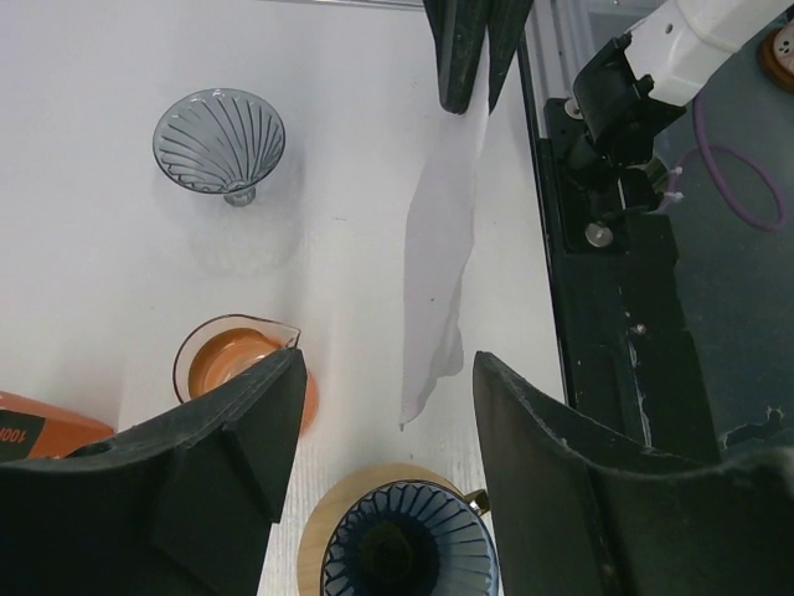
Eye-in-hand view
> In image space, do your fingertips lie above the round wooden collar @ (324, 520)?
yes
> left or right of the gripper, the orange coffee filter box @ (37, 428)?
left
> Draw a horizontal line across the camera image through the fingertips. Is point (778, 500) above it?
no
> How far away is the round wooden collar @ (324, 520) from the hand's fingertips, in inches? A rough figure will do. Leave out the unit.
8
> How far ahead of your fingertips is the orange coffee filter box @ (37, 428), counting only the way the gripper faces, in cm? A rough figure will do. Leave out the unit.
5
